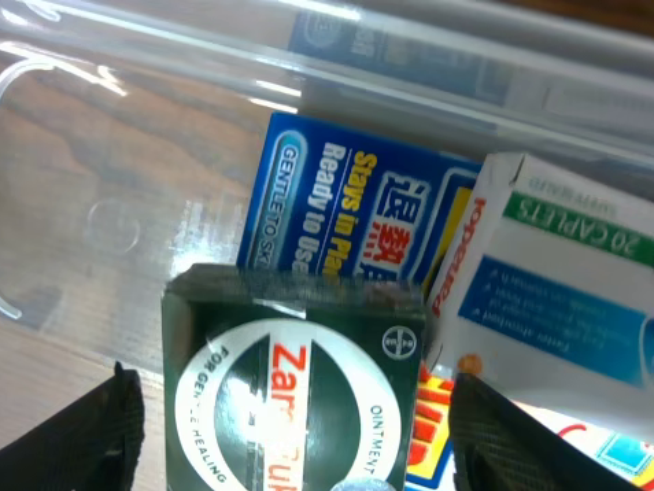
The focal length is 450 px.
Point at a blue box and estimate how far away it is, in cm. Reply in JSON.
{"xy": [340, 206], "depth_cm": 11.7}
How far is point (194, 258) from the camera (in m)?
0.165
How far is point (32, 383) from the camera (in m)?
0.186
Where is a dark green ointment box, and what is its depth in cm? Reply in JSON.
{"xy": [294, 391], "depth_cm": 10.2}
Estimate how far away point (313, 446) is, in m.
0.105
